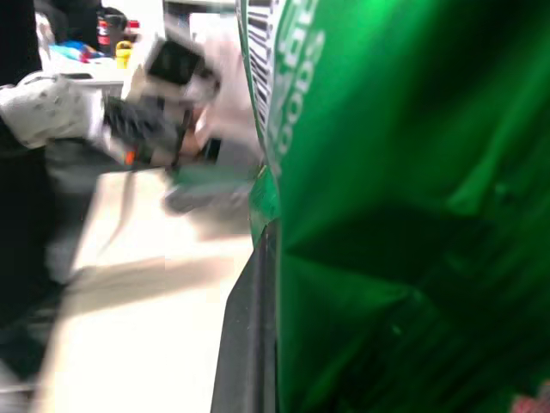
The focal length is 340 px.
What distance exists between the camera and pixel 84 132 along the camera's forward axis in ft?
1.09

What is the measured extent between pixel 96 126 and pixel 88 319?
0.20m

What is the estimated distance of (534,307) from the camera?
5.5 cm

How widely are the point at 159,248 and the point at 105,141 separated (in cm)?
17.4

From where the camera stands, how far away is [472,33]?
0.156ft

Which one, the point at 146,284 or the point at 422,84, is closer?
the point at 422,84

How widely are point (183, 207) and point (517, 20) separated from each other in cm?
43.5

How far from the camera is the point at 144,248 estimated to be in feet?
1.50

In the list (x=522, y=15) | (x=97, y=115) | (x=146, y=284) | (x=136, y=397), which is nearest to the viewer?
(x=522, y=15)

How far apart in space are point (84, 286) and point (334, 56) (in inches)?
16.19

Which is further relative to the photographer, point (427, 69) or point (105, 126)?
point (105, 126)

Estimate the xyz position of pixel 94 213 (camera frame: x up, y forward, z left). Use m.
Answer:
(-0.014, 0.543, 0.285)

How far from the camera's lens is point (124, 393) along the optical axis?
0.926ft

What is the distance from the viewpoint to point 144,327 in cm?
34.1

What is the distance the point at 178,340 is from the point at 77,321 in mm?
108

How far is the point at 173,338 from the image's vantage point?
0.33 m

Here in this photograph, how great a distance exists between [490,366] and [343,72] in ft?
0.20

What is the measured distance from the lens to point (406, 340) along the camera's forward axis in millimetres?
62

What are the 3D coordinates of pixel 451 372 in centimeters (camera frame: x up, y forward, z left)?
(-3.1, 6.2, -3.3)

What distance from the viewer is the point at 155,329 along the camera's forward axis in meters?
0.34

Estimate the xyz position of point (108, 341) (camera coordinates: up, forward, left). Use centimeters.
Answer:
(-13.2, 32.5, 15.8)

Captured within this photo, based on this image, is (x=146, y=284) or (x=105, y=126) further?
(x=146, y=284)

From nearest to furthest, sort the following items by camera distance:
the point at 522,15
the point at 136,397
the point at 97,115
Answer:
1. the point at 522,15
2. the point at 136,397
3. the point at 97,115
